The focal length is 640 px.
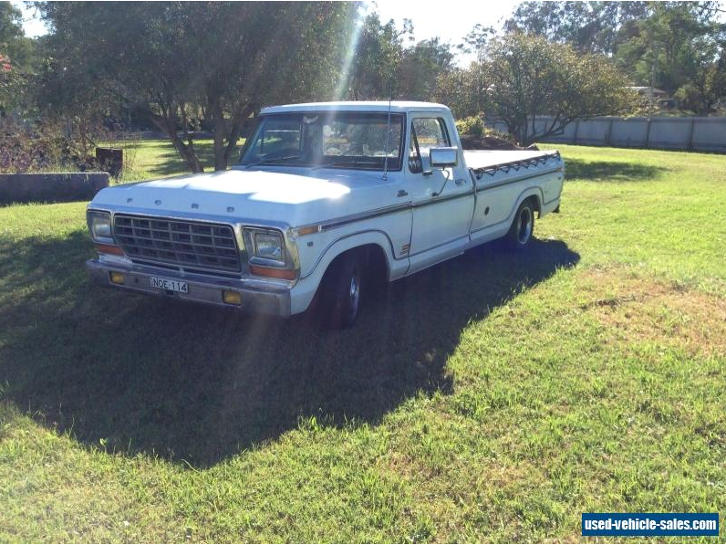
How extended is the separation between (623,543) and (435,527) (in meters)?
0.87

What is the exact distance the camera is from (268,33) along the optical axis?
27.1ft

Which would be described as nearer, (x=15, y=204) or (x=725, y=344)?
(x=725, y=344)

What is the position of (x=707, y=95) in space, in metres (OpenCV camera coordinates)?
(20.69, -10.63, 38.25)

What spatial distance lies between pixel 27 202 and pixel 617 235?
10.0m

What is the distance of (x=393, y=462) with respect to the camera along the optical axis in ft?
11.6

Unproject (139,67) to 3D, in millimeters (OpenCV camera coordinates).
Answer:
(-2745, -2516, 7805)

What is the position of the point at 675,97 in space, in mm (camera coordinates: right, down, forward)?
(21360, -11975, 43531)

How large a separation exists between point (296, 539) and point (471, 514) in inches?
33.5

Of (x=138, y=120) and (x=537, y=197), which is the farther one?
(x=138, y=120)

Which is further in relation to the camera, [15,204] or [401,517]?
[15,204]

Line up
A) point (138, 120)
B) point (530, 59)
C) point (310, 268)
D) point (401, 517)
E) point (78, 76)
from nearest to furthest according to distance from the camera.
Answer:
point (401, 517), point (310, 268), point (78, 76), point (138, 120), point (530, 59)

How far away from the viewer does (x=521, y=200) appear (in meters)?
7.72

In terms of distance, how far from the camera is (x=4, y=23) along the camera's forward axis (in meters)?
17.8

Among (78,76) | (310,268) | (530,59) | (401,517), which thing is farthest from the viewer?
(530,59)

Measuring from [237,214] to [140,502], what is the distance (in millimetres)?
1990

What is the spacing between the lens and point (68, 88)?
7.99 metres

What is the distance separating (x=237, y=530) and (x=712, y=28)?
44.9 metres

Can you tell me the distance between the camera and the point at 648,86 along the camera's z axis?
46812mm

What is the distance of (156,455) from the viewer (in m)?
3.55

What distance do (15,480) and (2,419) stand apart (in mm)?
742

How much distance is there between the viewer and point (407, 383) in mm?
4449

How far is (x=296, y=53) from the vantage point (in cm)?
855
